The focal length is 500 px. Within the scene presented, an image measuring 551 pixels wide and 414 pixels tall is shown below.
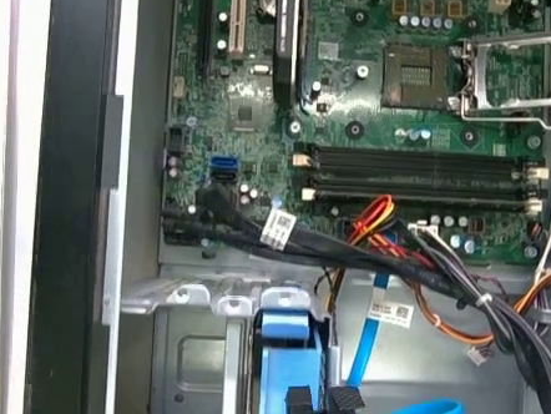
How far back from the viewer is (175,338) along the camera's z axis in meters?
0.325

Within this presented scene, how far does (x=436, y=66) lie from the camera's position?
1.054 ft

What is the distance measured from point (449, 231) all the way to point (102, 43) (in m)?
0.233

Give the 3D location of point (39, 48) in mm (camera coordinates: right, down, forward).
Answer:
(-160, -108, 341)

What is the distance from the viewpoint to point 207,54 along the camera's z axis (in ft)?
1.028

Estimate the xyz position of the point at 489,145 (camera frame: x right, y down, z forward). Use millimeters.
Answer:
(140, -40, 320)

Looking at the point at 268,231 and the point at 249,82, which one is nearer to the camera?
the point at 268,231

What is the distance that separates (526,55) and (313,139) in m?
0.153

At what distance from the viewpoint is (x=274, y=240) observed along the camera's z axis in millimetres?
244

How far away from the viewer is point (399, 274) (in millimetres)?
255

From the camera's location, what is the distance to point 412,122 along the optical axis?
12.64 inches

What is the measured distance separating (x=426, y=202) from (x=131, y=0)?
0.210 meters

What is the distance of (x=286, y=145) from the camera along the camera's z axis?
0.320 m

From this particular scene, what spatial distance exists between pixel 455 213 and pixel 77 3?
0.799ft

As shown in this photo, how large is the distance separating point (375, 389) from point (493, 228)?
0.131 m

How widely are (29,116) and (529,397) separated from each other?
1.169 ft

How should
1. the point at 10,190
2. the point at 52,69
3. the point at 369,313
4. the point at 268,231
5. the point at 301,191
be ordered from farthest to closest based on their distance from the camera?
1. the point at 10,190
2. the point at 301,191
3. the point at 369,313
4. the point at 268,231
5. the point at 52,69

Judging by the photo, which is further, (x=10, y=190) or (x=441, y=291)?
(x=10, y=190)

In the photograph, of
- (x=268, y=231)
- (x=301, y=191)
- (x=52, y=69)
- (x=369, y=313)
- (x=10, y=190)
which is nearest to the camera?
(x=52, y=69)

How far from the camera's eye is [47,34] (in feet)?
0.535

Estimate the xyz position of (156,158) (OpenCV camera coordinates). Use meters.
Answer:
(-0.071, -0.028, 0.297)

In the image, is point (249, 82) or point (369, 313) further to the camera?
point (249, 82)

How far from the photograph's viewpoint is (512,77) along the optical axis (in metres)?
0.322
